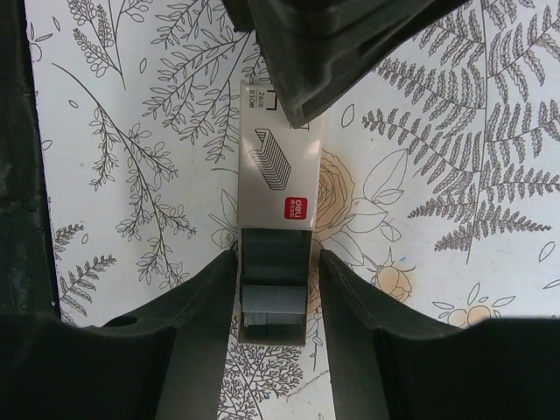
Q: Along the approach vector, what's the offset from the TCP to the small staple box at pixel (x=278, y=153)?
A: Roughly 0.7 inches.
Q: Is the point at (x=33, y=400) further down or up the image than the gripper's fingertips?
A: In the image, the point at (x=33, y=400) appears further down.
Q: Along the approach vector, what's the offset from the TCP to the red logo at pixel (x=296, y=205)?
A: Roughly 0.2 inches.
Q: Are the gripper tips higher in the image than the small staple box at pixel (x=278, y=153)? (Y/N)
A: N.
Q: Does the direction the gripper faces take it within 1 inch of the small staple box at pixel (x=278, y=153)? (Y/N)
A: N
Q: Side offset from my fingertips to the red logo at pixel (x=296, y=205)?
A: I'd say 0.3 inches right.
